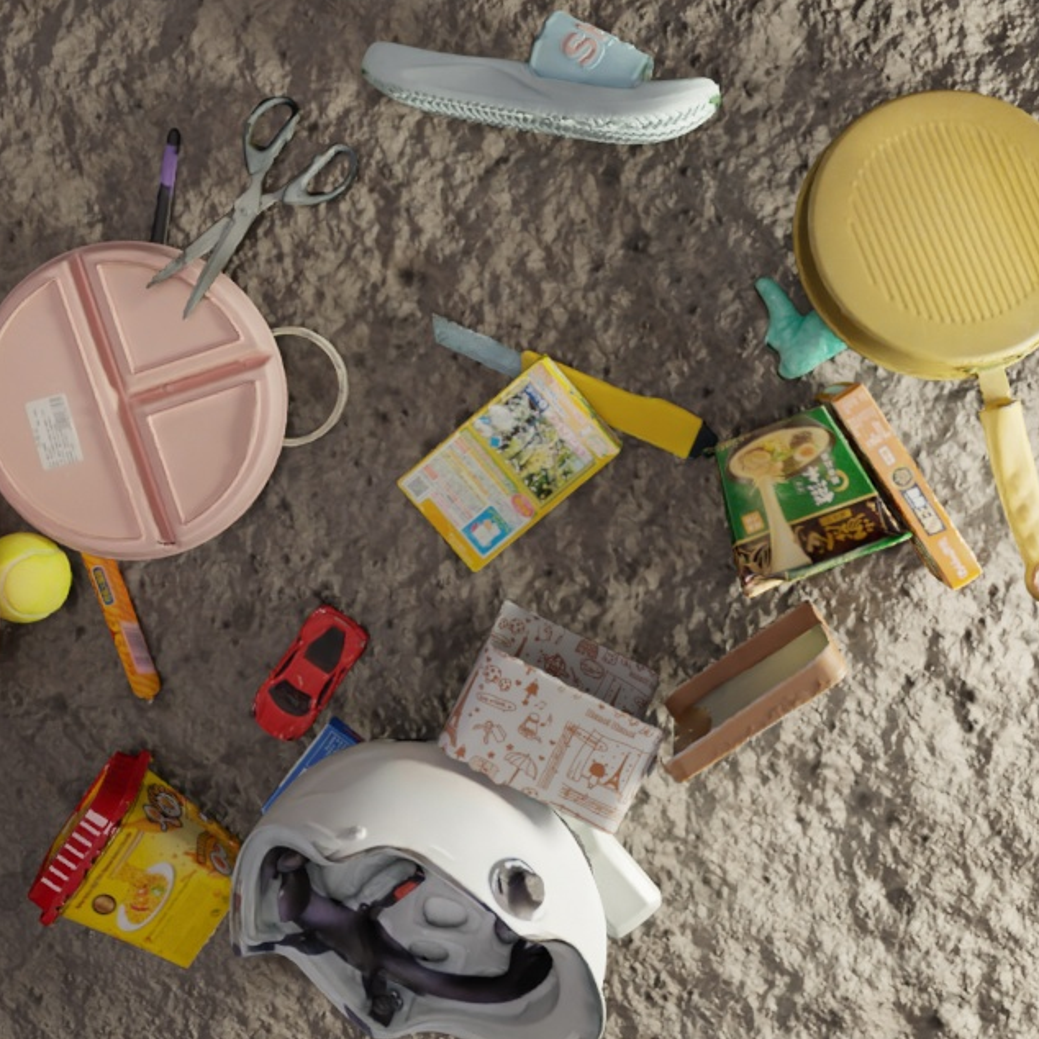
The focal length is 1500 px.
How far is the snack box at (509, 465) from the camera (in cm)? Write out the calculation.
Opposite edges: (435, 530), (585, 400)
True span ≈ 14.0 cm
Span in the image = √((585 − 435)² + (530 − 400)²) = 198 px
Distance from the camera = focal length × true span ÷ span in the image = 1500 × 14.0 ÷ 198 = 106.1 cm
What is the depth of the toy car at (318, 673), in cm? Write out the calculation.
Opposite edges: (350, 616), (268, 734)
True span ≈ 10.4 cm
Span in the image = √((350 − 268)² + (734 − 616)²) = 144 px
Distance from the camera = focal length × true span ÷ span in the image = 1500 × 10.4 ÷ 144 = 108.3 cm
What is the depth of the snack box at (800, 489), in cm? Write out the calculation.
Opposite edges: (744, 593), (906, 530)
True span ≈ 11.9 cm
Span in the image = √((906 − 744)² + (593 − 530)²) = 174 px
Distance from the camera = focal length × true span ÷ span in the image = 1500 × 11.9 ÷ 174 = 102.6 cm
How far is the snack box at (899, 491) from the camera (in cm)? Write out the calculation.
Opposite edges: (836, 383), (967, 585)
True span ≈ 16.5 cm
Span in the image = √((967 − 836)² + (585 − 383)²) = 241 px
Distance from the camera = focal length × true span ÷ span in the image = 1500 × 16.5 ÷ 241 = 102.7 cm
